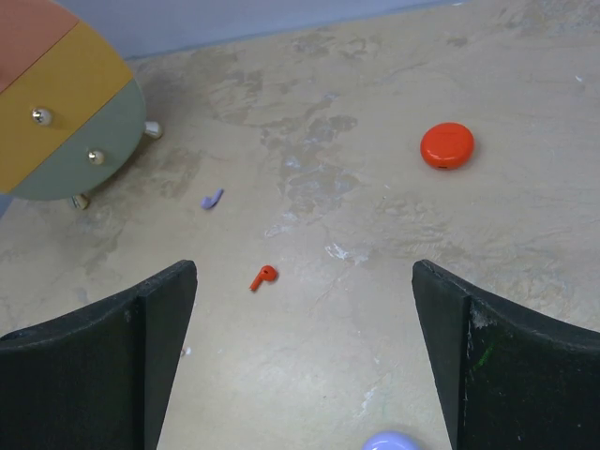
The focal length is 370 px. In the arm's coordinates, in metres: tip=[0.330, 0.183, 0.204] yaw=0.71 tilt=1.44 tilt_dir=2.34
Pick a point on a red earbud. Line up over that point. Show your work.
Red earbud: pixel (264, 277)
Going straight down, the gripper lands at: (392, 358)
Error right in the image: about -0.116 m
Error up in the image: about 0.085 m
Image right, in the arm's axes = (cos(yaw), sin(yaw)) = (cos(0.71), sin(0.71)) = (0.758, 0.652)
Image up, in the arm's axes = (-sin(yaw), cos(yaw)) = (-0.652, 0.758)
Move = error right * image right + error up * image up = -0.116 * (0.758, 0.652) + 0.085 * (-0.652, 0.758) = (-0.143, -0.011) m
Target = tip + move = (0.330, 0.183) + (-0.143, -0.011) = (0.187, 0.172) m
Length of the move = sqrt((-0.143)^2 + (-0.011)^2) = 0.143 m
Lined up already (within 0.02 m)? 0.143 >= 0.02, so no
